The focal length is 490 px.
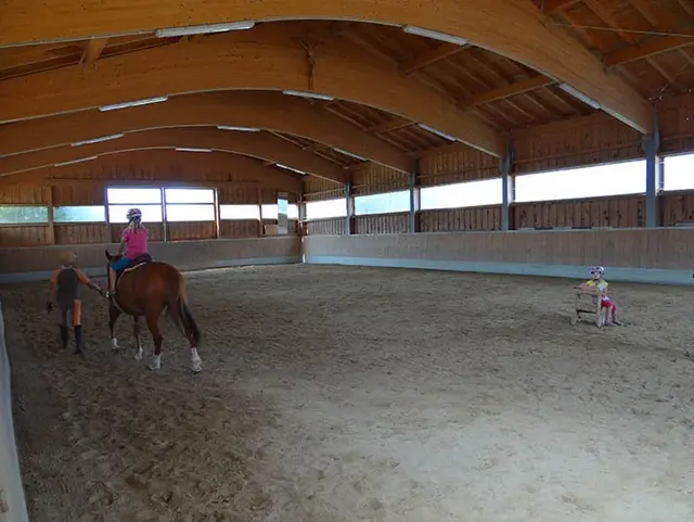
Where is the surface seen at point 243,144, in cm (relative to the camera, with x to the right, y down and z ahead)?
(-402, -450, 1886)

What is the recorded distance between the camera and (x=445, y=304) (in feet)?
29.6

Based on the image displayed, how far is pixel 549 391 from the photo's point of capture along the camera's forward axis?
4070 millimetres

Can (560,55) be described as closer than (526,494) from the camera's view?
No

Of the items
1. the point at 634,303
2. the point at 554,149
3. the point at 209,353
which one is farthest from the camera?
the point at 554,149

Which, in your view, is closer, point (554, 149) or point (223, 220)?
point (554, 149)

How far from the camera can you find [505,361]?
5020mm

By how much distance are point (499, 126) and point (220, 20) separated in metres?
10.6

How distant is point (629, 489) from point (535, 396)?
56.3 inches

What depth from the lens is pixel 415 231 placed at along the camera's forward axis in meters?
18.8

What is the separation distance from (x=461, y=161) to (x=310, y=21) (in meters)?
8.07

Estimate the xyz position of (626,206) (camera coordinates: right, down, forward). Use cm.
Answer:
(732, -142, 1275)

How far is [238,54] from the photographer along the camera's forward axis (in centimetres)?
999

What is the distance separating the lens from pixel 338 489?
261cm

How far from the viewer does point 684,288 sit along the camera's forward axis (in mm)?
10430

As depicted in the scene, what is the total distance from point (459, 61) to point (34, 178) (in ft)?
53.0

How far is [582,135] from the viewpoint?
13.5 metres

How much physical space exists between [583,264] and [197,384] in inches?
446

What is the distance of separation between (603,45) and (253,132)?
1289cm

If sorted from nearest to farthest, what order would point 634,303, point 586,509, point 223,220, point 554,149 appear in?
point 586,509 → point 634,303 → point 554,149 → point 223,220

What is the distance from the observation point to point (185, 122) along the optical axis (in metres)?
13.2

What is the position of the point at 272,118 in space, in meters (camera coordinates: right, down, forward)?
(-2.20, -4.21, 14.42)
